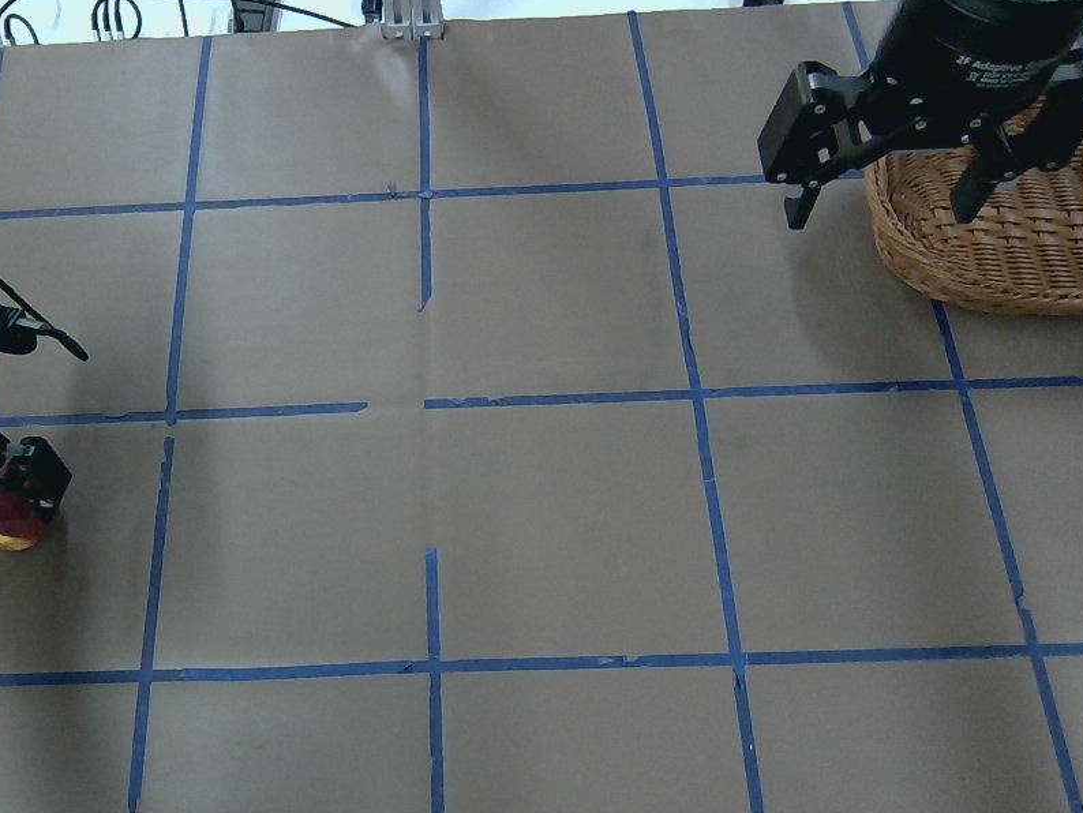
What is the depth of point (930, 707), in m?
0.751
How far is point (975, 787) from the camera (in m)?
0.727
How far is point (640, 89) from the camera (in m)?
1.026
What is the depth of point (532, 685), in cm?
77.4
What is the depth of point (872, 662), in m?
0.769
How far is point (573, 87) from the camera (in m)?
1.030
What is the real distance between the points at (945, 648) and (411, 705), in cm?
43.5
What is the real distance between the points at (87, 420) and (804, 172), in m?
0.660
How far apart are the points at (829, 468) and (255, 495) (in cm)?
50.9
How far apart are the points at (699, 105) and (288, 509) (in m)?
0.604
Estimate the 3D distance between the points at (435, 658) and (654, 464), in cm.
25.8
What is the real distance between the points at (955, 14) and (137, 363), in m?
0.725
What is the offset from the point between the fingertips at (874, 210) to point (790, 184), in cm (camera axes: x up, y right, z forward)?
0.8, -5.8, -2.5
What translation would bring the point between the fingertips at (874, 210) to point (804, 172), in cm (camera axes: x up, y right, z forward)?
1.1, -5.8, -4.3
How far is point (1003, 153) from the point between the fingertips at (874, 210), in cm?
7.6
